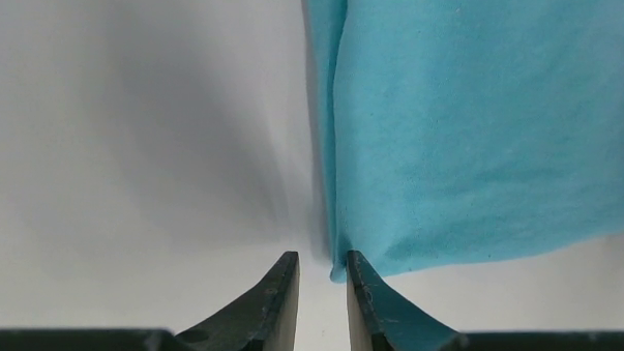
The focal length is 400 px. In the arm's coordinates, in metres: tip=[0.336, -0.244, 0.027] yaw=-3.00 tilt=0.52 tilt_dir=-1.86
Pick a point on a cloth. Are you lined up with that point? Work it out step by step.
Cloth: pixel (485, 88)
Spot straight below the gripper: (310, 244)
Gap right in the image ≈ 0.063 m
Gap up in the image ≈ 0.061 m
Image right, in the arm's axes = (cos(yaw), sin(yaw)) = (cos(-3.00), sin(-3.00)) = (-0.990, -0.141)
Image up, in the arm's axes = (-sin(yaw), cos(yaw)) = (0.141, -0.990)
Move = gap right × image right + gap up × image up = 0.063 × (-0.990, -0.141) + 0.061 × (0.141, -0.990) = (-0.054, -0.069) m
New position = tip + move = (0.336, -0.244) + (-0.054, -0.069) = (0.282, -0.313) m
Distance to move = √((-0.054)² + (-0.069)²) = 0.088 m
Lined up (within 0.02 m)? 0.088 ≥ 0.02, so no
